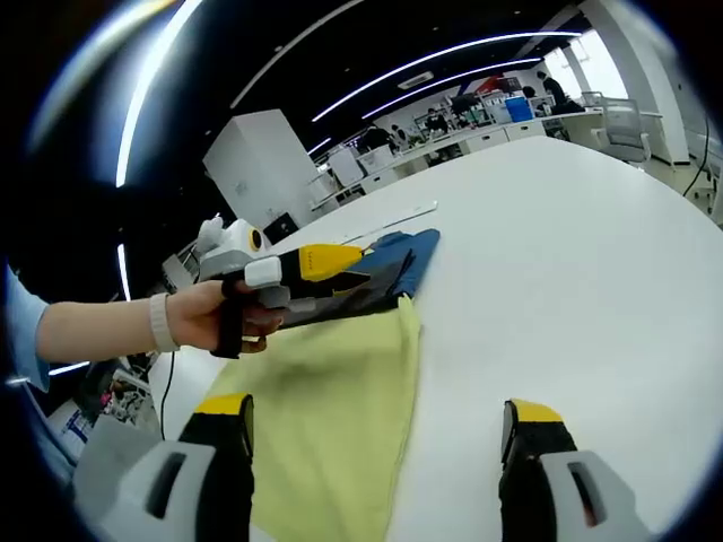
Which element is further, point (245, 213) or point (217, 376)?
point (245, 213)

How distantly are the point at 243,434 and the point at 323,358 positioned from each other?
0.15 metres

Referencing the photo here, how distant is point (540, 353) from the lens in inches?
4.48

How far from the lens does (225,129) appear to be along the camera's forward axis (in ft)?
6.97

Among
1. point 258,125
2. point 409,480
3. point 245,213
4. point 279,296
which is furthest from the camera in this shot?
point 245,213

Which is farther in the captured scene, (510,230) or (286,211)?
(286,211)

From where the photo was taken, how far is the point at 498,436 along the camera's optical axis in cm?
9.2

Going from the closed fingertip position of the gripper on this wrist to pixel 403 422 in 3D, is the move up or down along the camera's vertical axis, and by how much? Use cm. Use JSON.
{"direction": "down", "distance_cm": 2.5}

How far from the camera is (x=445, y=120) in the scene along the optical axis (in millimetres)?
4370

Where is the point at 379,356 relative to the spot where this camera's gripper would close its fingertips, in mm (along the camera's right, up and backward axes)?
(-7, 1, -58)

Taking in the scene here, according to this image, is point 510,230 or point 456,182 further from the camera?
point 456,182

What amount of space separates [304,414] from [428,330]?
0.12m

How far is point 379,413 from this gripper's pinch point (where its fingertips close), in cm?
3.0

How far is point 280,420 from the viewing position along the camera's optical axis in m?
0.17

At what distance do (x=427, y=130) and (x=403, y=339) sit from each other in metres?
5.84

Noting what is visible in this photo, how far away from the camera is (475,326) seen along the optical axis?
6.36 inches

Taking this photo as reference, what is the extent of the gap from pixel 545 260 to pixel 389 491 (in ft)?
0.69

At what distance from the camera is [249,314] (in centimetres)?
21.8

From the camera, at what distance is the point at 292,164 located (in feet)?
9.11

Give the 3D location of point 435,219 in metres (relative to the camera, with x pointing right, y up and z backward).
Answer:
(0.101, 0.113, -0.371)

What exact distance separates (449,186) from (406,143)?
506.7cm

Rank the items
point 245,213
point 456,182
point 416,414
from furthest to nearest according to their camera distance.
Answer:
point 245,213
point 456,182
point 416,414

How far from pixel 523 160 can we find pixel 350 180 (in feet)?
7.25

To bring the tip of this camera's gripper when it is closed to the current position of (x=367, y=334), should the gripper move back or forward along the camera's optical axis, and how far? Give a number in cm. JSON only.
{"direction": "forward", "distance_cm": 8.8}

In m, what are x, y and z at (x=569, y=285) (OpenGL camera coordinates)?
(0.148, 0.002, -0.135)

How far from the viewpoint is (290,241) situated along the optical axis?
1.08m

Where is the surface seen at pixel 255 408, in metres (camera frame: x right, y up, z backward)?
(-0.121, -0.123, -0.200)
